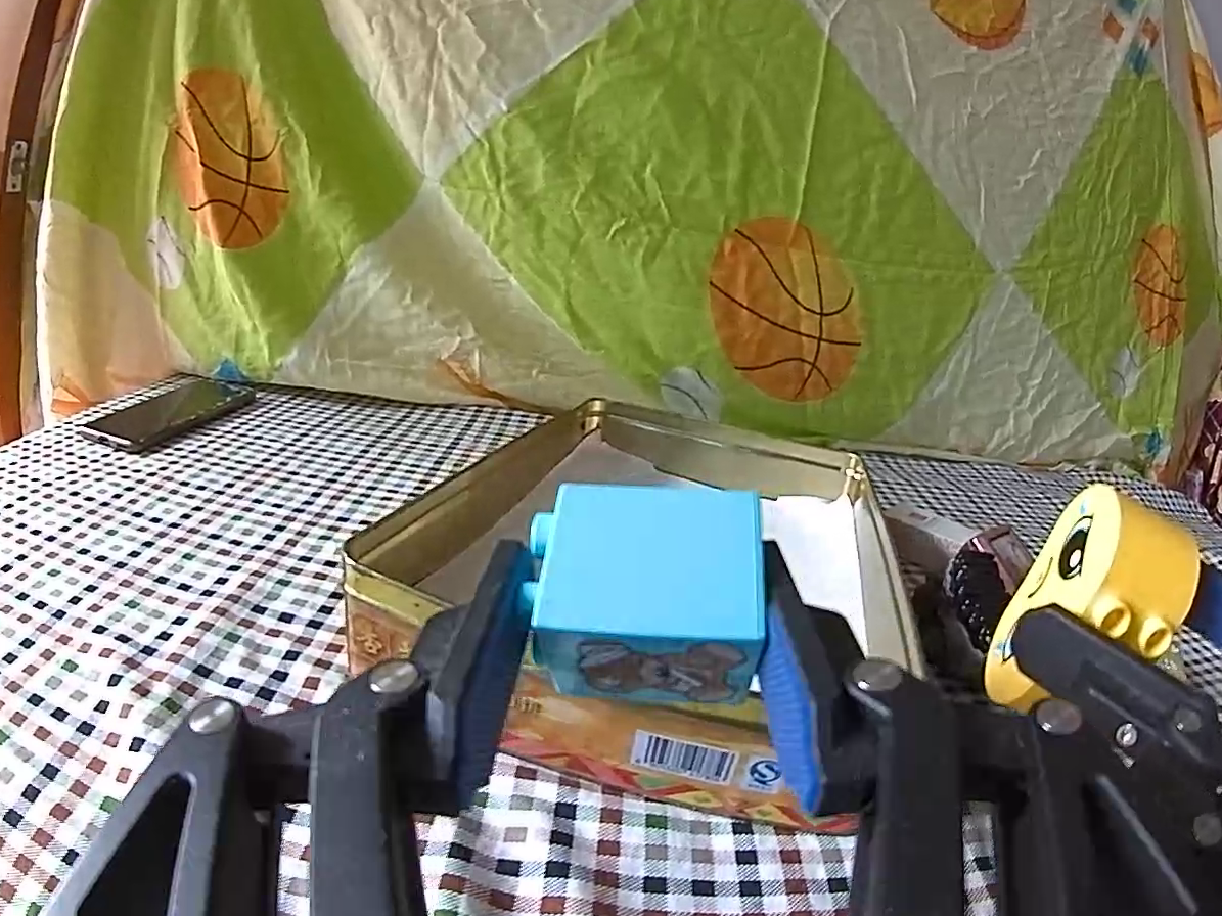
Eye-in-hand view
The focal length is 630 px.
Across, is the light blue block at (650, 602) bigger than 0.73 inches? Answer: yes
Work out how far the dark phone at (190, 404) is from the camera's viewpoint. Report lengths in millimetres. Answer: 404
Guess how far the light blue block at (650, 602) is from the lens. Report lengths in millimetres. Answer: 97
